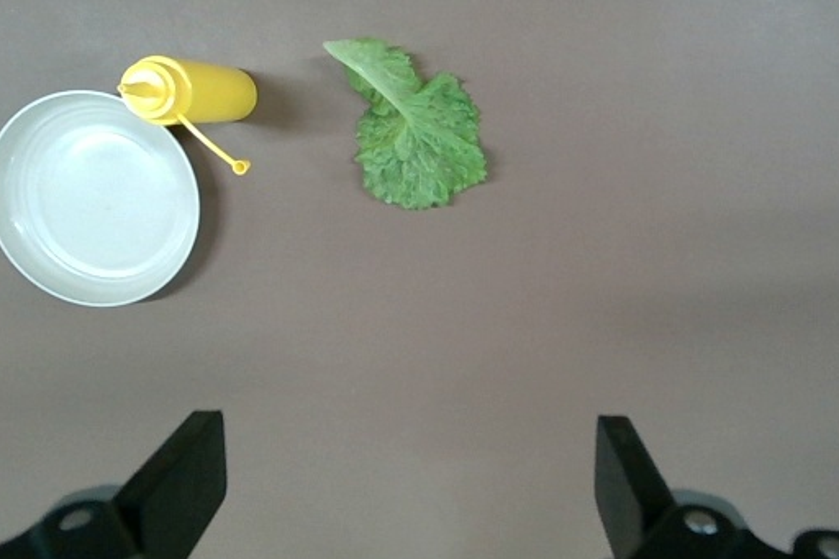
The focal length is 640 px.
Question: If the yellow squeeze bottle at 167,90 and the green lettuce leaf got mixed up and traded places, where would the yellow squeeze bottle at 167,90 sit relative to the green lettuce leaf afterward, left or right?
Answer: right

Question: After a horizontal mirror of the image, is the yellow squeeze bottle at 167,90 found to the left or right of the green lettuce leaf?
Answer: right

